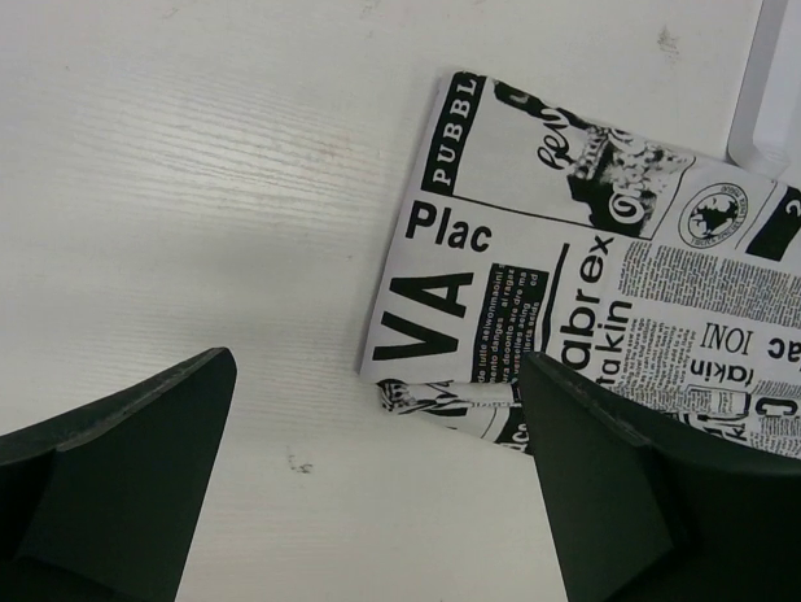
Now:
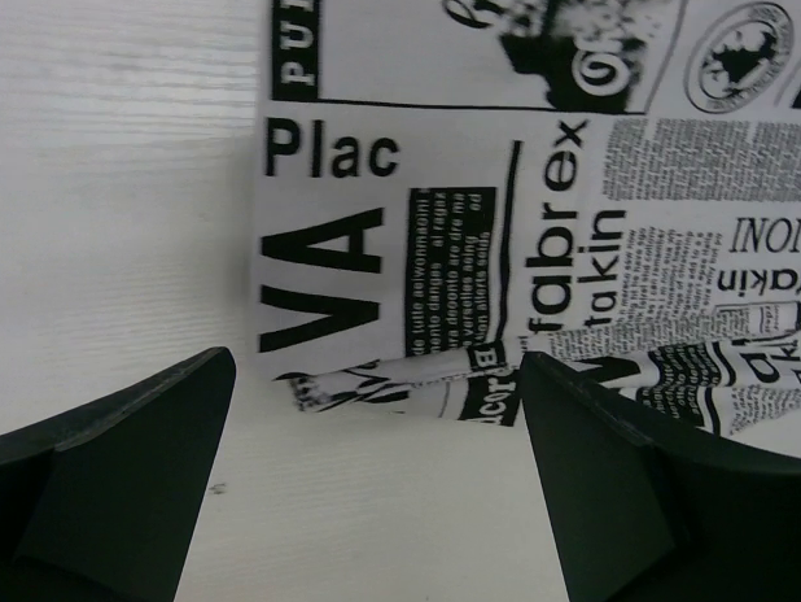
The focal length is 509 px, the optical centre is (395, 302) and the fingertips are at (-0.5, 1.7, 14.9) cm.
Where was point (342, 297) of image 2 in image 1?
[435, 330]
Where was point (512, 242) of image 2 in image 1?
[553, 313]
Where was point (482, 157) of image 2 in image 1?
[543, 250]
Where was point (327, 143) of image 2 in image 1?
[449, 223]
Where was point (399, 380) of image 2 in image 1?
[464, 398]
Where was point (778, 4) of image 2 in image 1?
[739, 186]
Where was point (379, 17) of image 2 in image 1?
[497, 152]
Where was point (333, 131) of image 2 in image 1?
[455, 216]
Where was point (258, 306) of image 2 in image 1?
[379, 326]
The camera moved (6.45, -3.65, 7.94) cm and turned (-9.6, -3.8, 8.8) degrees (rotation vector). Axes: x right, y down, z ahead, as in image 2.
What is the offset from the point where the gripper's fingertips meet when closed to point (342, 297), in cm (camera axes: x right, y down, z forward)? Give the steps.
Same point in image 1: (435, 330)
Lens distortion: small
Corrected for the turn = (435, 330) rotated by (9.6, 3.8, -8.8) degrees = (467, 235)
Disparity in x = 467 - 342 = 125 px
Pixels from centre = 467 - 395 = 72 px
Depth = (focal length * move right - pixels from centre * move ahead) / disparity = (509 * 6.45 - 72 * 7.94) / 125 = (3283.05 - 571.68) / 125 = 2711.37 / 125 = 21.7 cm
Right of the camera = (x - centre x) * depth / focal length = (342 - 395) * 21.7 / 509 = -2.3 cm
Down from the camera = (y - centre y) * depth / focal length = (297 - 302) * 21.7 / 509 = -0.2 cm
From the fingertips = (right, down, depth) - fingertips = (-2.3, -0.2, 21.7) - (-0.5, 1.7, 14.9) = (-1.8, -1.9, 6.8) cm
If I closed now, would that point be between the fingertips? no
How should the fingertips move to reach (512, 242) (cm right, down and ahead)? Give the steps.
Same point in image 1: (553, 313)
Lens distortion: small
Corrected for the turn = (553, 313) rotated by (9.6, 3.8, -8.8) degrees = (587, 199)
Disparity in x = 587 - 512 = 75 px
Pixels from centre = 587 - 395 = 192 px
Depth = (focal length * move right - pixels from centre * move ahead) / disparity = (509 * 6.45 - 192 * 7.94) / 75 = (3283.05 - 1524.48) / 75 = 1758.57 / 75 = 23.4 cm
Right of the camera = (x - centre x) * depth / focal length = (512 - 395) * 23.4 / 509 = 5.4 cm
Down from the camera = (y - centre y) * depth / focal length = (242 - 302) * 23.4 / 509 = -2.8 cm
From the fingertips = (right, down, depth) - fingertips = (5.4, -2.8, 23.4) - (-0.5, 1.7, 14.9) = (5.9, -4.5, 8.5) cm
If I closed now, would that point be between the fingertips? no
